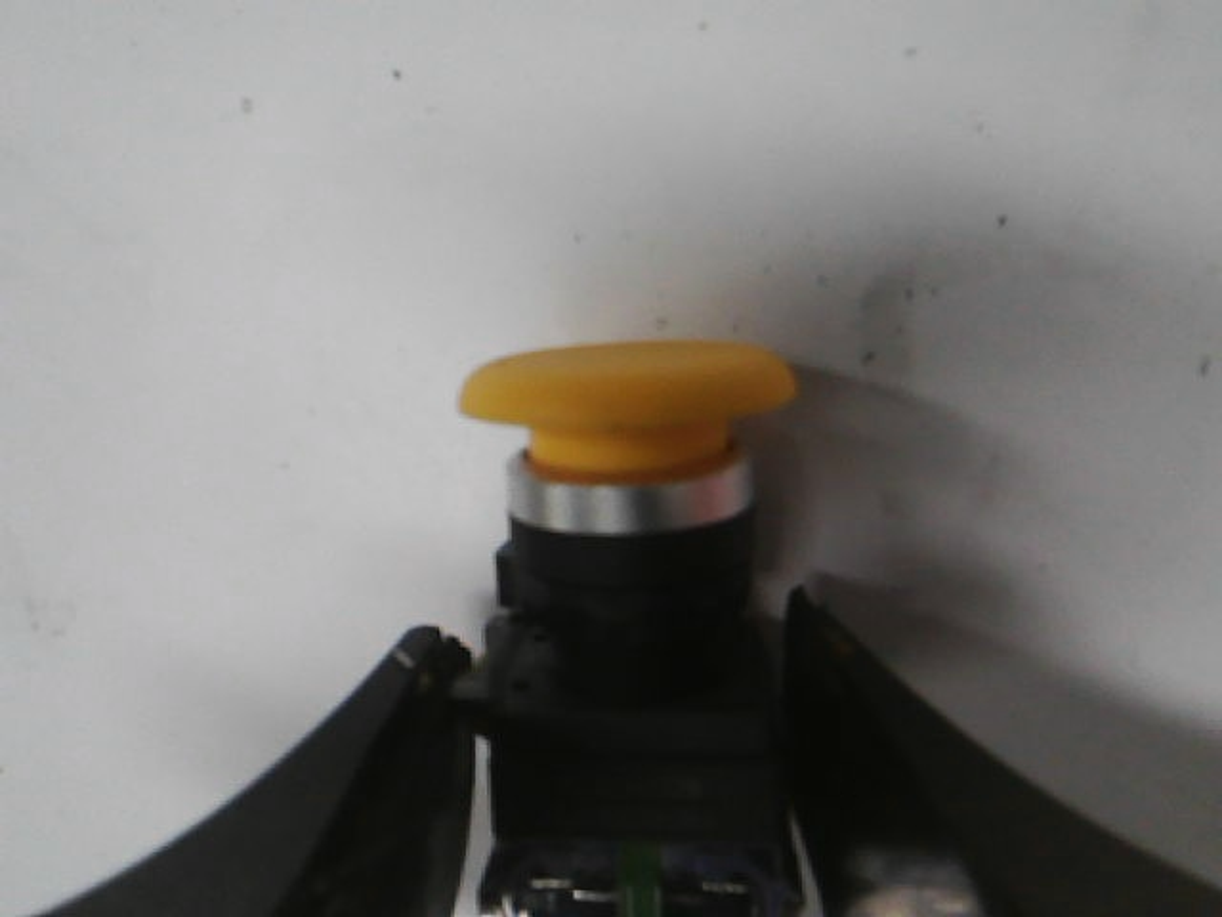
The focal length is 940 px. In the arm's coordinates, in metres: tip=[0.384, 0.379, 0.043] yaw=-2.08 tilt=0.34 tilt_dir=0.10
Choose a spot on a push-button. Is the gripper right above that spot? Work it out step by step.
Push-button: at (627, 554)
Where the gripper would land: (629, 694)
Gap right in the picture ≈ 0.003 m
Gap up in the picture ≈ 0.020 m
Picture right, in the arm's axes = (cos(yaw), sin(yaw)) = (cos(-2.08), sin(-2.08)) = (-0.487, -0.873)
Picture up, in the arm's axes = (-sin(yaw), cos(yaw)) = (0.873, -0.487)
Move = gap right × picture right + gap up × picture up = 0.003 × (-0.487, -0.873) + 0.020 × (0.873, -0.487) = (0.016, -0.012) m
Target = tip + move = (0.384, 0.379) + (0.016, -0.012) = (0.400, 0.367) m
Length of the move = √(0.016² + (-0.012)²) = 0.02000 m
Lined up (within 0.02 m)? 0.02000 ≥ 0.02, so no
